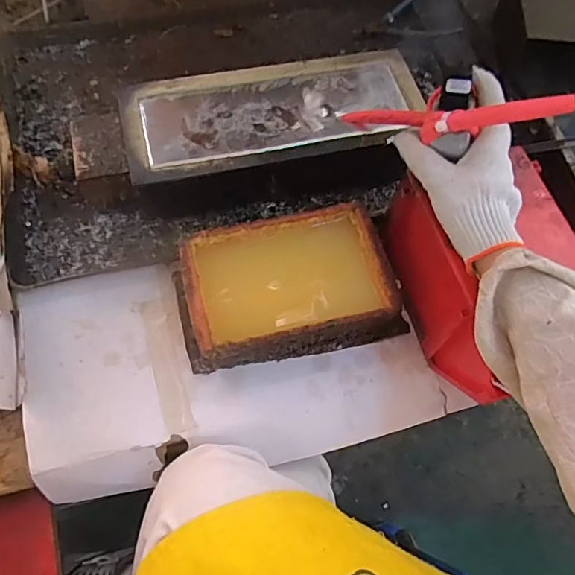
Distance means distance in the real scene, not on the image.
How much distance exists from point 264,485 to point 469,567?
0.96 meters

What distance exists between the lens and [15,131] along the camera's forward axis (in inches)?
24.91

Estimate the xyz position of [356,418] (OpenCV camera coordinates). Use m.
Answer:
(0.070, 0.132, 0.509)

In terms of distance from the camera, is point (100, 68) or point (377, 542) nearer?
point (377, 542)

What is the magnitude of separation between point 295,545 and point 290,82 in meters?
0.48

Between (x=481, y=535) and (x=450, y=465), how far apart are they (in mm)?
163

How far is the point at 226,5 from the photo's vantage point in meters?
0.76

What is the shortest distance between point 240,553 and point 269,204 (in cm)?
37.9

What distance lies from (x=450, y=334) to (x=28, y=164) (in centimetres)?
49.1

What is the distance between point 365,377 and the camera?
20.46 inches

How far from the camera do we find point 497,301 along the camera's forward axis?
1.327 feet

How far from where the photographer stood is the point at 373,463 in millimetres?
1231

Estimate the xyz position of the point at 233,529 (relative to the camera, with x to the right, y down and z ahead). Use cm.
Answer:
(-4.0, 18.1, 37.6)

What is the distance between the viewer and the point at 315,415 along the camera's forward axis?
50.8 cm

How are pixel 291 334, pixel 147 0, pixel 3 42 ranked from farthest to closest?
pixel 147 0 > pixel 3 42 > pixel 291 334

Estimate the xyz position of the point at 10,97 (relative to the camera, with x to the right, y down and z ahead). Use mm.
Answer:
(-359, -246, 653)

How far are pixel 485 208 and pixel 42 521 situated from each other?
0.52m

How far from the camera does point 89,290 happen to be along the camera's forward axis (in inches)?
21.54

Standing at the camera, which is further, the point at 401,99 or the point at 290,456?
the point at 401,99

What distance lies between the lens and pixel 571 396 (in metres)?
0.34

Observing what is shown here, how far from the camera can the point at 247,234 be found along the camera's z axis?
1.720ft

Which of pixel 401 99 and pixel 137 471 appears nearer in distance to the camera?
pixel 137 471

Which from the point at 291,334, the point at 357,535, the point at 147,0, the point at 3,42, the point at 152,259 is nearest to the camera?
the point at 357,535
